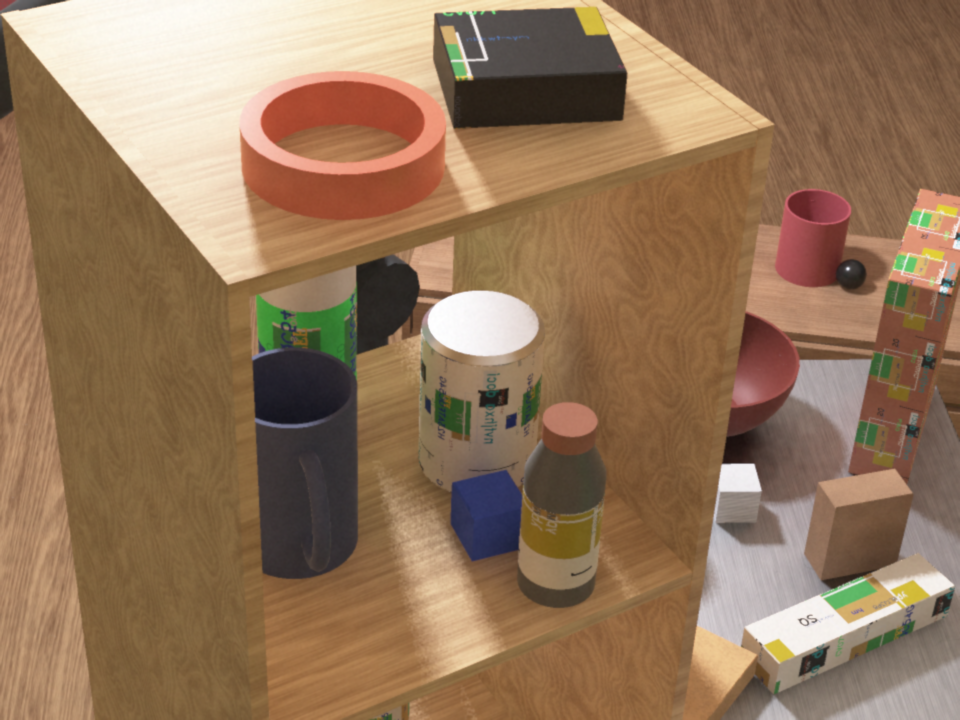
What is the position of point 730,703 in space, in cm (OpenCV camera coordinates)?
(19.4, 26.6, 140.8)

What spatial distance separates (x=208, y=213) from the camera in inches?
32.27

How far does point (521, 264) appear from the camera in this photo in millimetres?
1155

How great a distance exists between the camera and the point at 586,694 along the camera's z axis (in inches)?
49.41

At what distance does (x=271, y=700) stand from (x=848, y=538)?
2.184ft

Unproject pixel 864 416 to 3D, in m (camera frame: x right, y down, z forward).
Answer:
(0.338, 0.050, 1.600)

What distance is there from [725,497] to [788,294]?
102.8 centimetres

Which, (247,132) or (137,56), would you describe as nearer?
(247,132)

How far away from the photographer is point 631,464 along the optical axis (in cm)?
110.7

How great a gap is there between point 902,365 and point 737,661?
0.313 meters

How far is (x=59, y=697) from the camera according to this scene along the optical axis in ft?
8.036

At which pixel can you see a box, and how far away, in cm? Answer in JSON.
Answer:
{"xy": [910, 338], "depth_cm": 153.8}

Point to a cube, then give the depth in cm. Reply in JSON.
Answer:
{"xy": [737, 494], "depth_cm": 156.2}

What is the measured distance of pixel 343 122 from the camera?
887 millimetres

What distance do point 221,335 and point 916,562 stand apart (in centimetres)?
86.0

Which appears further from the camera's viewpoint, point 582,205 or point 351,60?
point 582,205

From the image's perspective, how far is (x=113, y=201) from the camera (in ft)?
2.907

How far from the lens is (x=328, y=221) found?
818 mm

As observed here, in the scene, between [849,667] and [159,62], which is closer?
[159,62]
